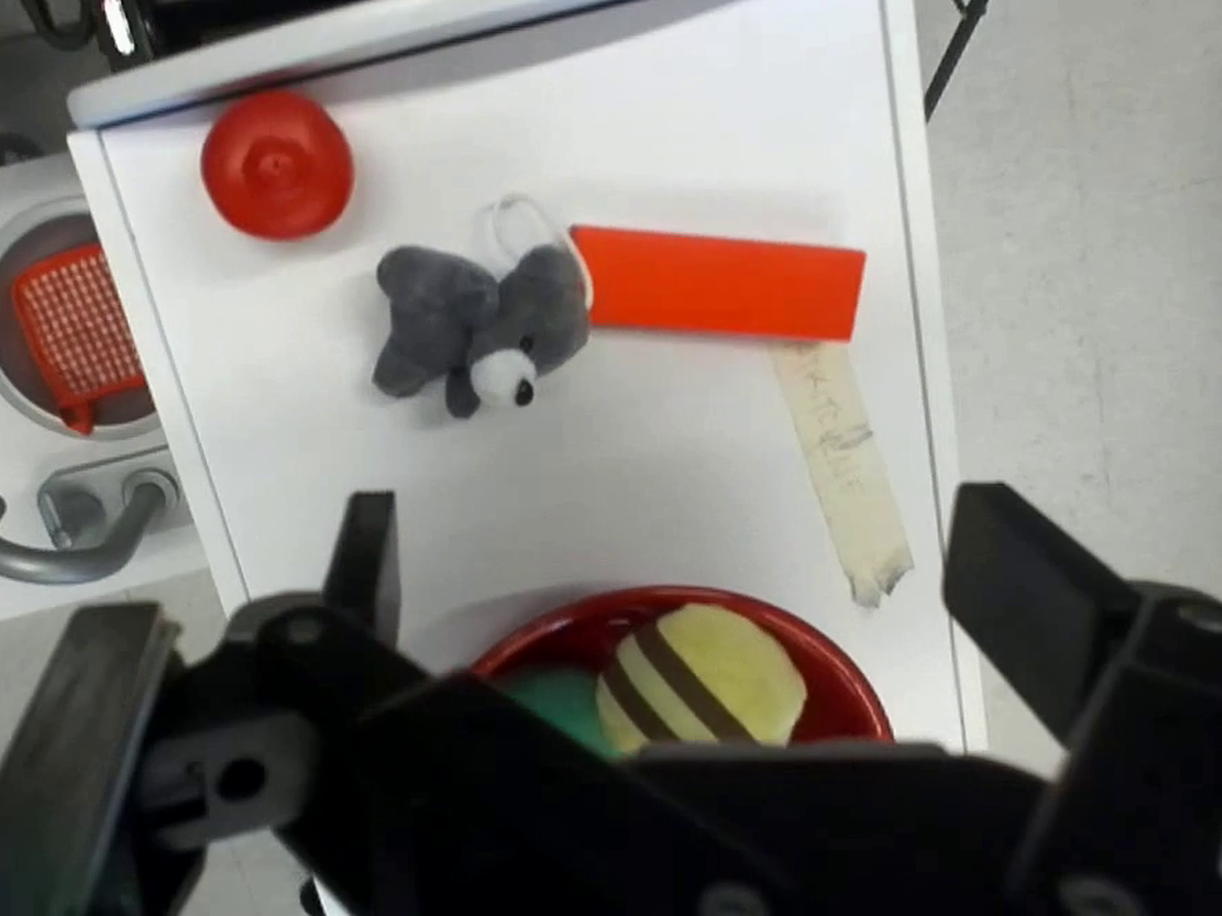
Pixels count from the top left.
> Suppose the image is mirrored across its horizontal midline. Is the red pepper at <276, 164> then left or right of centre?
left
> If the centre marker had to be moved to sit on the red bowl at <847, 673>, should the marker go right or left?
right
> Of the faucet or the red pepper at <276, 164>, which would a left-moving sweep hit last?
the faucet
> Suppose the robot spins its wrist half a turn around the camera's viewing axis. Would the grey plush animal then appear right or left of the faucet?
left
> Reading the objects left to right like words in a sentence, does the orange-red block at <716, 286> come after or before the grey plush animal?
after
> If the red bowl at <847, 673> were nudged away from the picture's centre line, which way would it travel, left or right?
right
